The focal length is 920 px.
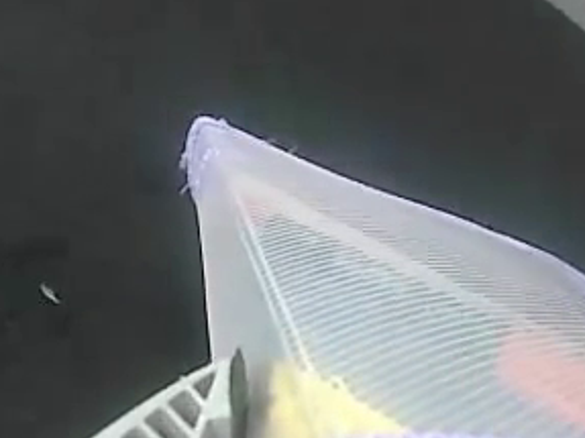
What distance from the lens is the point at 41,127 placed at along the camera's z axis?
33.4 cm

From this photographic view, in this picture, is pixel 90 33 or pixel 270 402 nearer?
pixel 270 402

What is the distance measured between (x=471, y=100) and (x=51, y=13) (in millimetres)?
168

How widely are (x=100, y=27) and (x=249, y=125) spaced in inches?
2.64

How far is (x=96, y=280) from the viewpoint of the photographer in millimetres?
313

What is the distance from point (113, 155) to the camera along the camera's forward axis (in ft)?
1.098

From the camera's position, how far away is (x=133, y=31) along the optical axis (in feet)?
1.180

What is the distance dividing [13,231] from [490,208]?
176 millimetres

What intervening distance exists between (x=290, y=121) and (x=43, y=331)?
12.2 centimetres

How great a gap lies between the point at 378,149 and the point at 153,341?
0.382 ft

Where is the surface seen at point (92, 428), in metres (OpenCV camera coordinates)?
(-0.062, 0.066, 0.292)

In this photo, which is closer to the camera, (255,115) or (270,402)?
(270,402)

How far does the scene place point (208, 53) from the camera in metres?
0.363

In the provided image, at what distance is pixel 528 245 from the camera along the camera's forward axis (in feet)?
1.132

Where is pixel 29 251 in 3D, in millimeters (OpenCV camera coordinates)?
(-87, 11, 313)

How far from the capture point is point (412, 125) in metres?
0.370

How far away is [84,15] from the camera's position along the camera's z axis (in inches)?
14.07

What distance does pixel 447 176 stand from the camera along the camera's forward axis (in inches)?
14.26

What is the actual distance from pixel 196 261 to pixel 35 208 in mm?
57

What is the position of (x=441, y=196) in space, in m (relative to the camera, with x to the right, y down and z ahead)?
(0.058, -0.009, 0.356)
